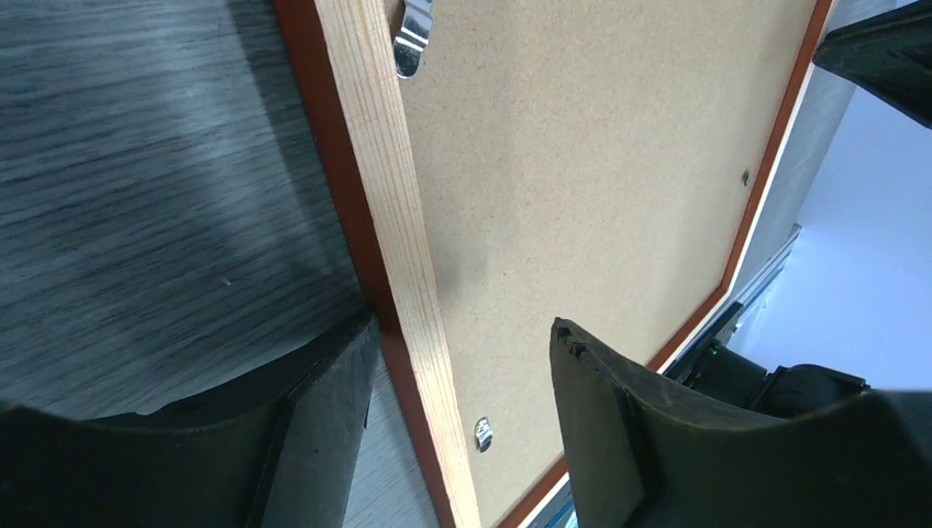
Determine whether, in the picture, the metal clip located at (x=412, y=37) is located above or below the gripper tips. above
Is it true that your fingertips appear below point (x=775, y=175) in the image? yes
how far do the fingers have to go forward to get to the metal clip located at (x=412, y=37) about 30 mm
